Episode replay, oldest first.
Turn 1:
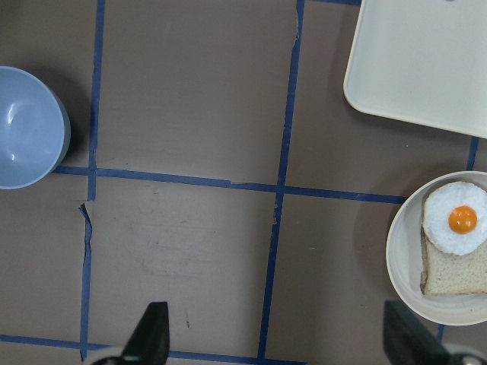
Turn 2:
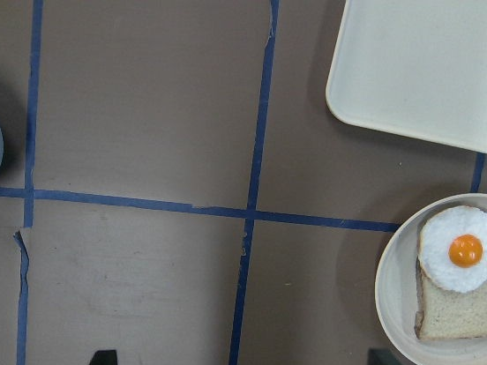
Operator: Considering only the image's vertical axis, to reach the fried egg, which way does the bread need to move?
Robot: up
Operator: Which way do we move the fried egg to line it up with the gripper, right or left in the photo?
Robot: left
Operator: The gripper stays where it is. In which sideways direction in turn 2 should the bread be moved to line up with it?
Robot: left
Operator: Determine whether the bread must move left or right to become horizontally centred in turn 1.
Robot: left
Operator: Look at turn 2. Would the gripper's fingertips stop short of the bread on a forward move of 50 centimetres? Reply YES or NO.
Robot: NO
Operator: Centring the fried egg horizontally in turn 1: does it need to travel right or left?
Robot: left
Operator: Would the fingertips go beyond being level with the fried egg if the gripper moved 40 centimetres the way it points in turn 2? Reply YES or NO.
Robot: YES
